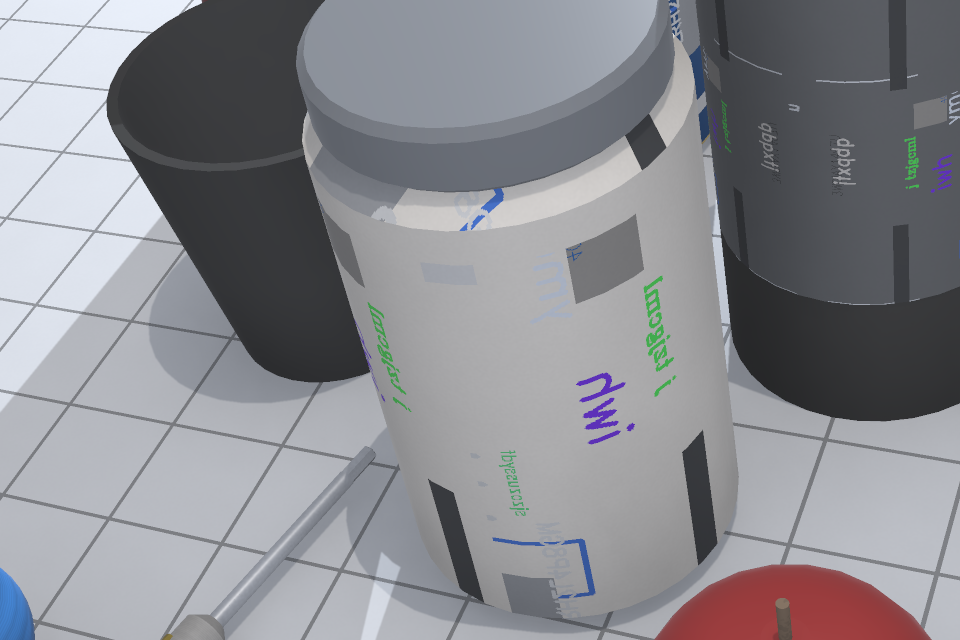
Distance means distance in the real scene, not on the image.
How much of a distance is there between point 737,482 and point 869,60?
0.110 metres

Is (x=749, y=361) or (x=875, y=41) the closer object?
(x=875, y=41)

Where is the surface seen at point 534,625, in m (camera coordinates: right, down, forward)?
(0.013, 0.071, 0.410)

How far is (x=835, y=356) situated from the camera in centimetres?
42.6

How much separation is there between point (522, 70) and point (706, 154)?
0.212 m

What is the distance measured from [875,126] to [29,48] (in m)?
0.368

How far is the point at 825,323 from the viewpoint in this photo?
419 mm

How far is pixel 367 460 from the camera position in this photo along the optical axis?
1.470 ft

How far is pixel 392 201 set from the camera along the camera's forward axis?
0.329 metres

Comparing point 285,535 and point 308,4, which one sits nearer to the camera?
point 285,535

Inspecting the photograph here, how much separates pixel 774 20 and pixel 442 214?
3.56 inches

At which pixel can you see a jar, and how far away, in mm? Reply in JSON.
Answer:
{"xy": [530, 285], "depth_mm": 333}

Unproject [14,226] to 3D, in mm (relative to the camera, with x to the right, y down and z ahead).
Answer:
(-149, -30, 561)

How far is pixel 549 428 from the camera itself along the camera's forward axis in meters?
0.359

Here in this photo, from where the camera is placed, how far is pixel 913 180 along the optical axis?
385 mm

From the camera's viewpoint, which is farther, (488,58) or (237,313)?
(237,313)

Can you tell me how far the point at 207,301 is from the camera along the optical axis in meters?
0.517

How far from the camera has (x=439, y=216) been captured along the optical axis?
0.325 m
